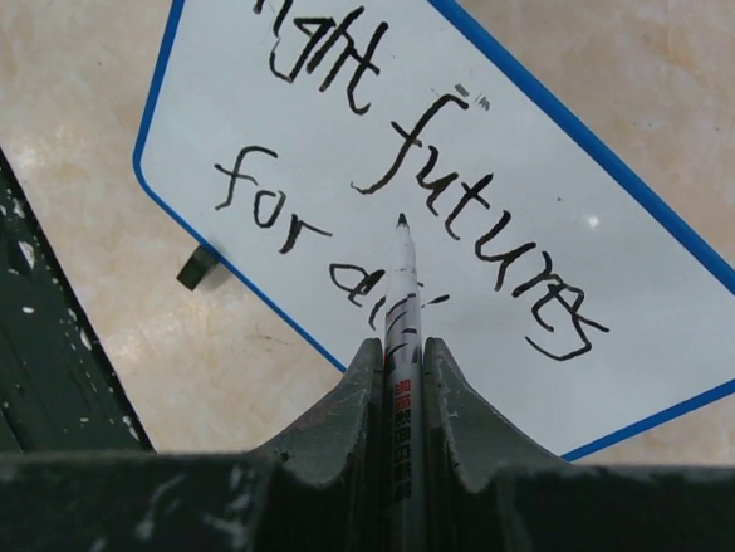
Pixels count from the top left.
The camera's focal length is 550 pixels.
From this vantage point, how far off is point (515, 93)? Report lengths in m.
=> Point (515, 93) sits about 0.20 metres away.
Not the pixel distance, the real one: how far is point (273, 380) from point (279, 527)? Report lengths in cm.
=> Best guess: 34 centimetres.
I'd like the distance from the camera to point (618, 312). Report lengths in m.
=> Point (618, 312) sits about 0.22 metres away.
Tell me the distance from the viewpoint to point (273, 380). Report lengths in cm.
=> The camera is 37 centimetres from point (273, 380).
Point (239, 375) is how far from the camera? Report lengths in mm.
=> I'd estimate 367 millimetres.
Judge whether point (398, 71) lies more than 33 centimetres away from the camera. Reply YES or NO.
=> NO.
